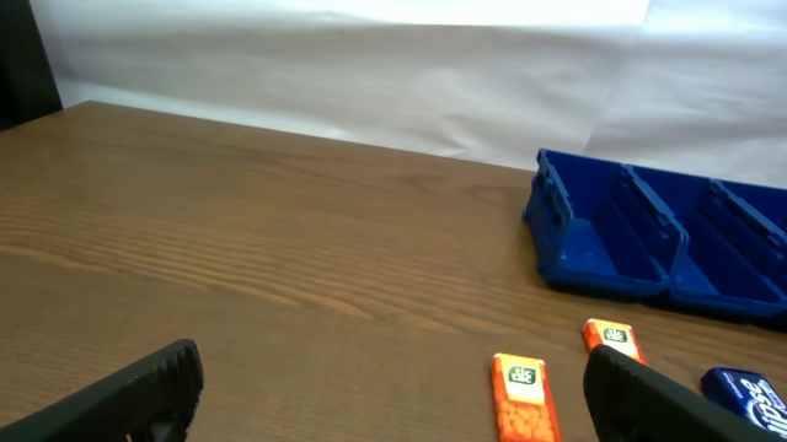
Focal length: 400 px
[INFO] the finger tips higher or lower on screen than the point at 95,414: higher
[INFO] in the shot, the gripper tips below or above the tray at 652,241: below
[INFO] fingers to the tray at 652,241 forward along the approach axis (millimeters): 264
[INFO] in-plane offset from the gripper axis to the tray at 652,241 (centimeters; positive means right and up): [+23, -10]
